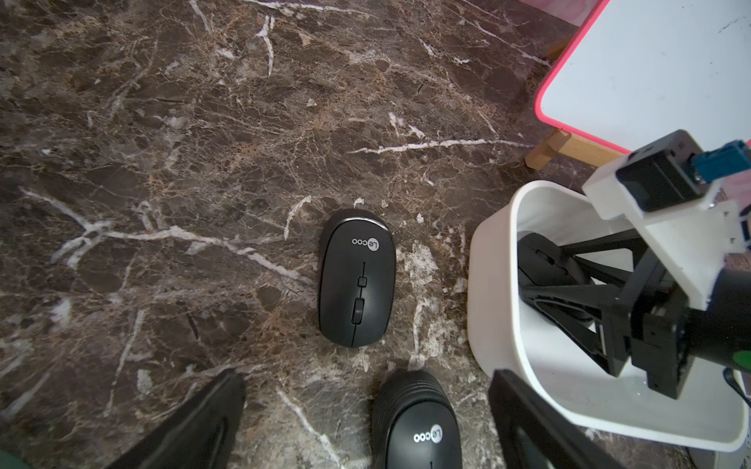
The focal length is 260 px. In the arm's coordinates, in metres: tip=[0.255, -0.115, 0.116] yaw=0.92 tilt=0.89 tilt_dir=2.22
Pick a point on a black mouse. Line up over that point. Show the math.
Black mouse: pixel (358, 253)
Where the gripper would land: (320, 364)
Offset right in the image: about 0.016 m
Offset up in the image: about 0.069 m
Image right, in the arm's axes = (cos(yaw), sin(yaw)) = (cos(0.92), sin(0.92)) = (0.606, 0.796)
Image up, in the arm's axes = (-sin(yaw), cos(yaw)) = (-0.796, 0.606)
Move = offset right * image right + offset up * image up = 0.016 * (0.606, 0.796) + 0.069 * (-0.796, 0.606) = (-0.045, 0.055) m
Goal = tip + move = (0.255, -0.115) + (-0.045, 0.055) = (0.210, -0.060) m
Length of the move = sqrt((-0.045)^2 + 0.055^2) = 0.071 m
Lined up before the move (within 0.02 m)? 0.071 >= 0.02, so no
